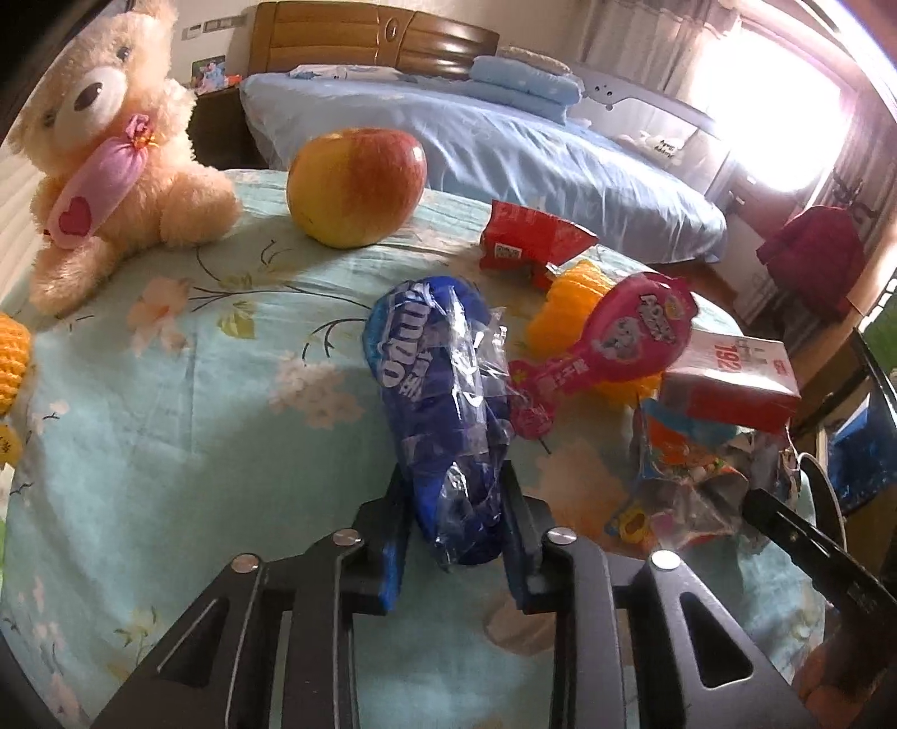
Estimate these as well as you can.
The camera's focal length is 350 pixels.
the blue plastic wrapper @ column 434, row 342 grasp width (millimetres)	36
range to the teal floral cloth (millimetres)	115
